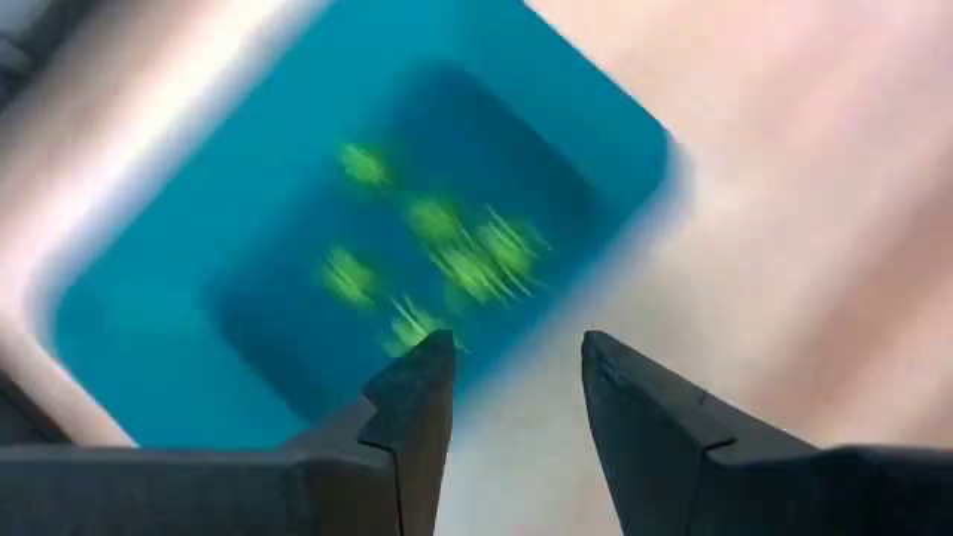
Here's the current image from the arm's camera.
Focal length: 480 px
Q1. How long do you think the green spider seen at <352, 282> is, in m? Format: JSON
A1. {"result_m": 0.029}

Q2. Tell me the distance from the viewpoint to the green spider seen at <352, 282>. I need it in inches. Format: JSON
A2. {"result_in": 8.5}

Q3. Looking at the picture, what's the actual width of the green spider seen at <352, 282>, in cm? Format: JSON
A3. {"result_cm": 1.8}

